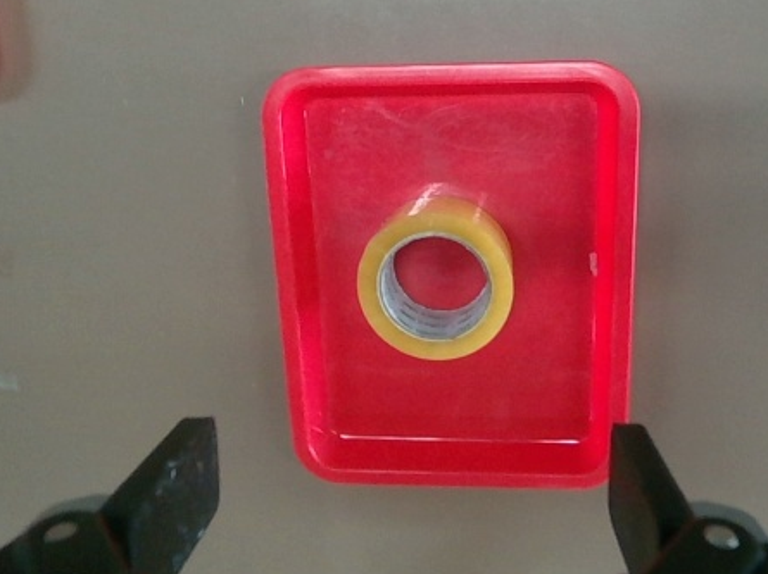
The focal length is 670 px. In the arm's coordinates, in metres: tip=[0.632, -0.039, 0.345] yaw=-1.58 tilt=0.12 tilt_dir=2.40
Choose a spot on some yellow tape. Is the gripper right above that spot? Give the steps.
Yellow tape: pixel (421, 331)
Where the gripper would land: (481, 180)
Error right in the image: about -0.043 m
Error up in the image: about -0.108 m
Image right, in the arm's axes = (cos(yaw), sin(yaw)) = (cos(-1.58), sin(-1.58)) = (-0.009, -1.000)
Image up, in the arm's axes = (-sin(yaw), cos(yaw)) = (1.000, -0.009)
Move = error right * image right + error up * image up = -0.043 * (-0.009, -1.000) + (-0.108) * (1.000, -0.009) = (-0.108, 0.044) m
Goal = tip + move = (0.632, -0.039) + (-0.108, 0.044) = (0.524, 0.005) m
Length of the move = sqrt((-0.108)^2 + 0.044^2) = 0.117 m
Lined up (within 0.02 m)? 0.117 >= 0.02, so no
